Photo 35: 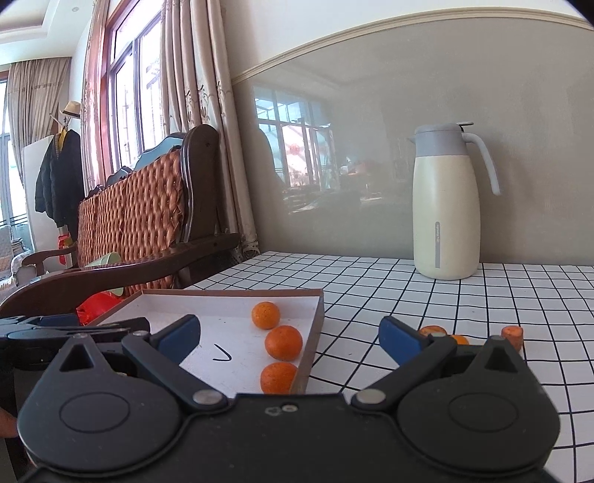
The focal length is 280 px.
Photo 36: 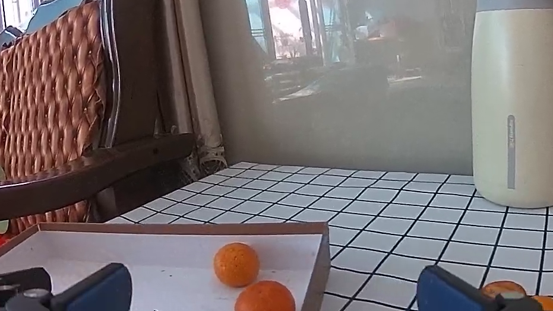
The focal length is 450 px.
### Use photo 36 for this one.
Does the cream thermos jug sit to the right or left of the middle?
right

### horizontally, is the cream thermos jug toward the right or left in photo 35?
right

